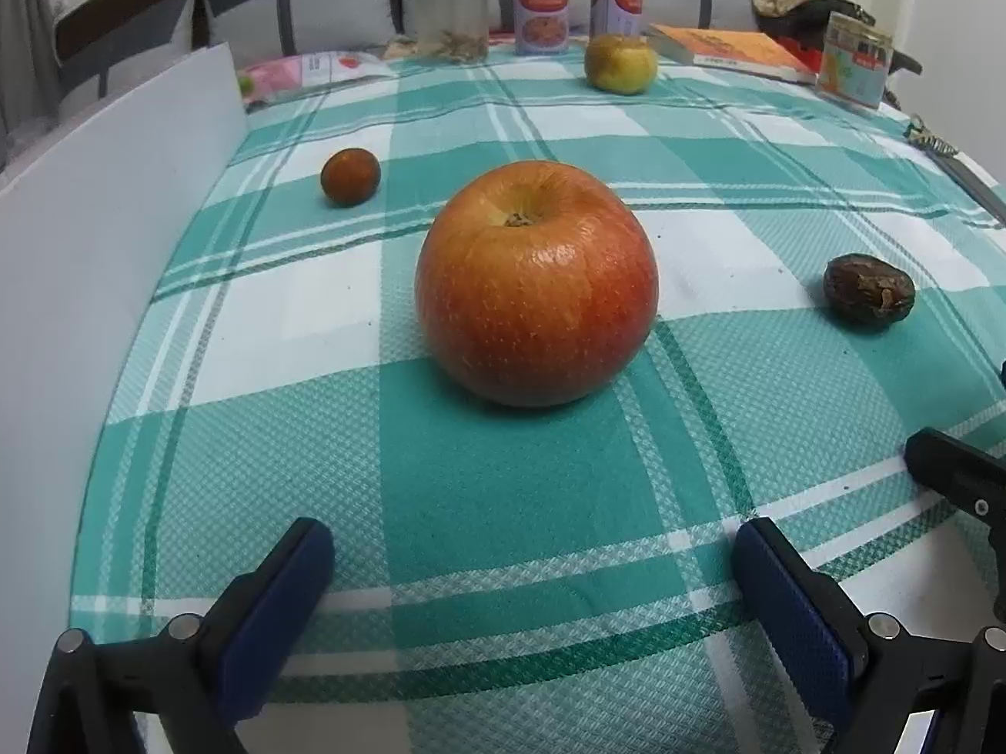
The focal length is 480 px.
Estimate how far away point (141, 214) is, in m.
0.17
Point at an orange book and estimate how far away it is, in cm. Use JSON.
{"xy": [730, 51], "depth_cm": 45.8}
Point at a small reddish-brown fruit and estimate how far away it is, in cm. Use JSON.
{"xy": [349, 176], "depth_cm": 20.5}
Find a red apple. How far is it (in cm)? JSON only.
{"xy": [537, 282], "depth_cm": 10.0}
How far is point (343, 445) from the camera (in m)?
0.13
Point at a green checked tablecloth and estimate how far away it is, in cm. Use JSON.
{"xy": [507, 496], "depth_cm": 11.7}
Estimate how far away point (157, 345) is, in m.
0.16
